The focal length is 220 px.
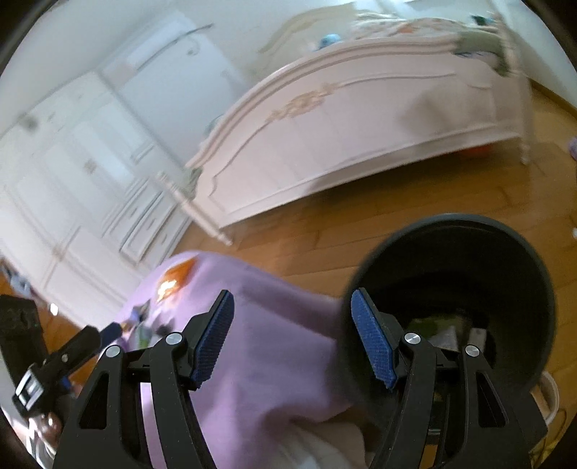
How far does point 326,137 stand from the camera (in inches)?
32.98

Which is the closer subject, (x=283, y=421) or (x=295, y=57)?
(x=283, y=421)

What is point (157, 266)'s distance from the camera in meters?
2.084

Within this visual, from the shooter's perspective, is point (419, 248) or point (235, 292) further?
point (419, 248)

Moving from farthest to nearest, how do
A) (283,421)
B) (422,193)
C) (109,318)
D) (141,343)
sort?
(109,318) > (422,193) > (141,343) > (283,421)

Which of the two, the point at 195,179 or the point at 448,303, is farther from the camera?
the point at 195,179

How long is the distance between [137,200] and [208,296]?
7.907ft

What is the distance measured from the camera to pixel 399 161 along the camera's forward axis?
0.831m

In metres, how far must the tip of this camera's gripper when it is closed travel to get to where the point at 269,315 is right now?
0.110

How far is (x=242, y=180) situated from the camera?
110.6 centimetres

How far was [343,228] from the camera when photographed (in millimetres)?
1013

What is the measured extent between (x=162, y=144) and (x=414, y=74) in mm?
2814

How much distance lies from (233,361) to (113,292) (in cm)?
225.7

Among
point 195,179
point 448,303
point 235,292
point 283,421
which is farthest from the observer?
point 195,179

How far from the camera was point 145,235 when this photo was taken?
2006mm

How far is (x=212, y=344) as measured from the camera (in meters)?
0.084

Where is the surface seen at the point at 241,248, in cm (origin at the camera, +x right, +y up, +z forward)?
(-31.8, -5.1, 143.6)

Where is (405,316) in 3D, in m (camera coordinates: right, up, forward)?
(0.231, -0.152, 0.387)

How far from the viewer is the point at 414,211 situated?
2.711 feet

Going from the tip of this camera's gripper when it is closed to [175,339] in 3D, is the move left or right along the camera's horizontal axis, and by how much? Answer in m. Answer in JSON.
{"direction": "left", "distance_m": 0.045}

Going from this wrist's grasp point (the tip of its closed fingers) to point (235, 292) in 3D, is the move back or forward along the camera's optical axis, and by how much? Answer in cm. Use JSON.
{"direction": "forward", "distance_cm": 9.6}

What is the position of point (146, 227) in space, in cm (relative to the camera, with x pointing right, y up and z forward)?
(-154.0, 14.4, 203.3)

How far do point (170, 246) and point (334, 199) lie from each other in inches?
76.14

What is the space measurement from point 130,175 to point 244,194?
177.9 centimetres

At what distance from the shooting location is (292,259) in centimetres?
108.9

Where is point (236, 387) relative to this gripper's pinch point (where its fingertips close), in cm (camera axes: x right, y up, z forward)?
(-4.2, -7.7, 1.2)

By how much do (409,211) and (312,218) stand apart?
52.4cm
